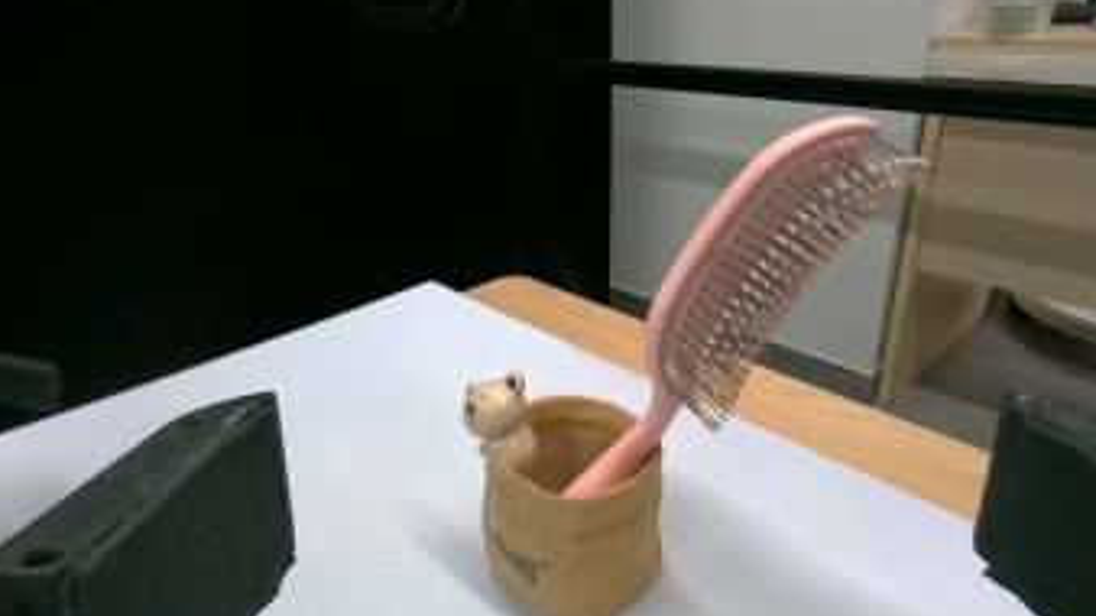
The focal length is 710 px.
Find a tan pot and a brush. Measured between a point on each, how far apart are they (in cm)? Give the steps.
Tan pot: at (572, 549), depth ≈ 28.0 cm
Brush: at (822, 179), depth ≈ 23.2 cm
Difference across the image ≈ 15.7 cm
Depth difference = 28.0 - 23.2 = 4.8 cm
Total distance = sqrt(difference across the image^2 + depth difference^2) = sqrt(15.7^2 + 4.8^2) = 16.4 cm
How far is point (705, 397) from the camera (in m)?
0.26
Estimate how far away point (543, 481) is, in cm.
35.0
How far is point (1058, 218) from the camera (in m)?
1.19
